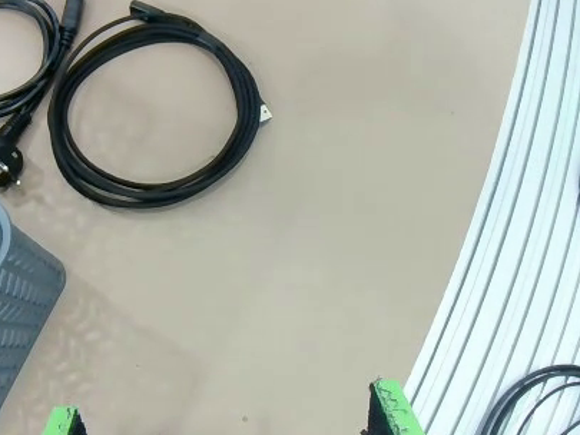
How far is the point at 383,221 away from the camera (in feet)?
1.304

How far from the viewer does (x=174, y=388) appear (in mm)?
348

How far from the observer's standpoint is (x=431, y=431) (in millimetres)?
508

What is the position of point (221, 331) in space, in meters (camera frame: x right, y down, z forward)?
(-0.049, 0.082, 0.363)

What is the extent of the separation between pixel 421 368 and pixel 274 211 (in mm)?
259

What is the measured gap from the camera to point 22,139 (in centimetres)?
38.2

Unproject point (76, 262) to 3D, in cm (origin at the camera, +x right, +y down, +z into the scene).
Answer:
(-15.9, 3.2, 36.2)

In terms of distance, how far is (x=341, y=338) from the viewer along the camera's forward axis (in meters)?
0.371

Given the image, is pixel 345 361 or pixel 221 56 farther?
pixel 221 56

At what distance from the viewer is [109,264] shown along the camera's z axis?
365mm

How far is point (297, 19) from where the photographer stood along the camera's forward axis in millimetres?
437

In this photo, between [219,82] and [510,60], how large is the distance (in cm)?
27.5

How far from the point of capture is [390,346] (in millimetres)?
373

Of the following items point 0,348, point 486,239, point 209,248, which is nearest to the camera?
point 0,348

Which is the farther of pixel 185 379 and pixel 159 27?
pixel 159 27

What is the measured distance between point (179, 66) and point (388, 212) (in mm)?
208

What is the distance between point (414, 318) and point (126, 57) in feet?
1.036

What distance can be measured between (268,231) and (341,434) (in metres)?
0.161

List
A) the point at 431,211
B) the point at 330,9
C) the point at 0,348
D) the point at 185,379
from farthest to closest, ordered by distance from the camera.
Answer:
1. the point at 330,9
2. the point at 431,211
3. the point at 185,379
4. the point at 0,348

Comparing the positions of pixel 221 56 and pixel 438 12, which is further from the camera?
pixel 438 12

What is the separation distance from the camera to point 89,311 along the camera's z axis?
1.164 ft

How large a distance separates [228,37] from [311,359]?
0.273 meters

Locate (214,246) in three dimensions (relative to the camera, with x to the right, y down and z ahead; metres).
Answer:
(-0.056, 0.021, 0.378)
